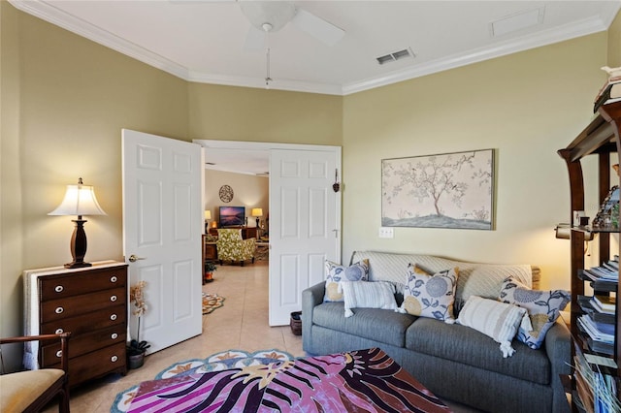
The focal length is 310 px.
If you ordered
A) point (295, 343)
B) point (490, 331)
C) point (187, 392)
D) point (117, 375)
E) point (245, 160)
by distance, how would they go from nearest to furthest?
point (187, 392), point (490, 331), point (117, 375), point (295, 343), point (245, 160)

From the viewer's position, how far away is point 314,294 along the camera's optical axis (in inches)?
116

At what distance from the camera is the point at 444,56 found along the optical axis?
9.94ft

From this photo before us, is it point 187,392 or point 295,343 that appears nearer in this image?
point 187,392

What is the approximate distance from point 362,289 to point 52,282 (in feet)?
7.83

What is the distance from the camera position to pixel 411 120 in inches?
132

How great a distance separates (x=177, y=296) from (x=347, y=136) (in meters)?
2.68

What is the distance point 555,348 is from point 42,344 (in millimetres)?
3273

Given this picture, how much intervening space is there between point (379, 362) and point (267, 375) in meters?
0.66

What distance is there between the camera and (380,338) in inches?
97.0

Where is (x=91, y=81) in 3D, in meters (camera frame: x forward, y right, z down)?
(2.64, -1.89, -1.08)

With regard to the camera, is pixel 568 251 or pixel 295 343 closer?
pixel 568 251

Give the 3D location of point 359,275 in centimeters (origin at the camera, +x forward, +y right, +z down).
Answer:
(304, 49, 69)

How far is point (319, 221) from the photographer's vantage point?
3.77 meters

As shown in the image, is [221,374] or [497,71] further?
[497,71]

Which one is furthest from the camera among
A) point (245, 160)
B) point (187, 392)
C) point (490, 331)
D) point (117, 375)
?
point (245, 160)

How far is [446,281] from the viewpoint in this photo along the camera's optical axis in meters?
2.56

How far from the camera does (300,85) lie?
12.1 ft

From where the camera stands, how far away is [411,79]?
3328 mm

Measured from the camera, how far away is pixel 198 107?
3473mm

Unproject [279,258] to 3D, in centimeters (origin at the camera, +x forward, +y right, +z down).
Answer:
(366, -37, 62)

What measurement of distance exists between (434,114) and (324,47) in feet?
4.34

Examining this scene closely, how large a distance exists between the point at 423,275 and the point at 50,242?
305 centimetres
